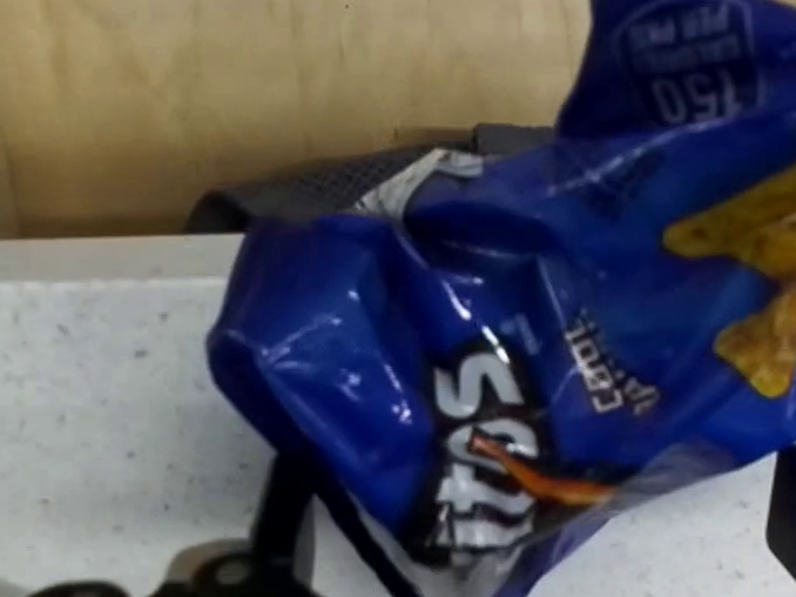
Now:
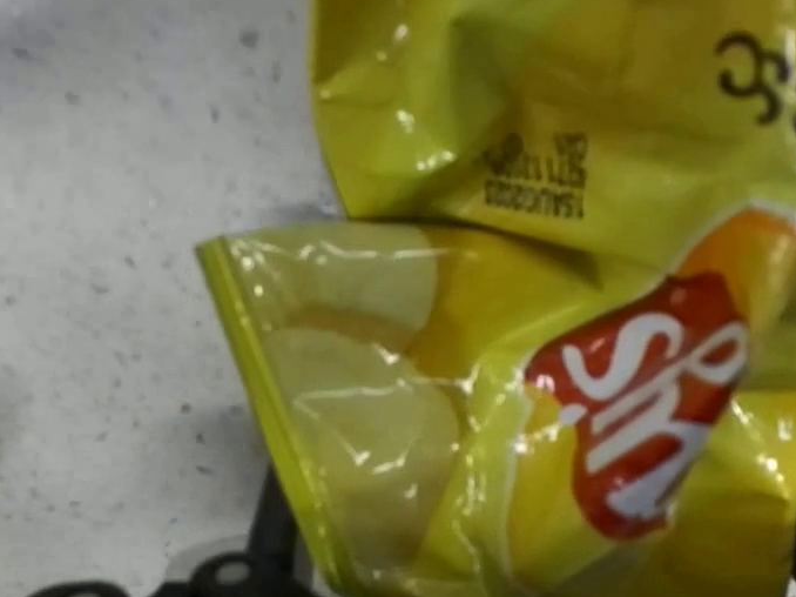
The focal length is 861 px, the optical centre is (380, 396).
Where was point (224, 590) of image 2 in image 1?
on the gripper
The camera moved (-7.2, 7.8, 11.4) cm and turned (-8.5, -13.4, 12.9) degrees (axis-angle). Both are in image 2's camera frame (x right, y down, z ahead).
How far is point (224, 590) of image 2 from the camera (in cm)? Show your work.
In image 1: it moves with the camera, so can't triangulate
Estimated depth ≈ 11.3 cm
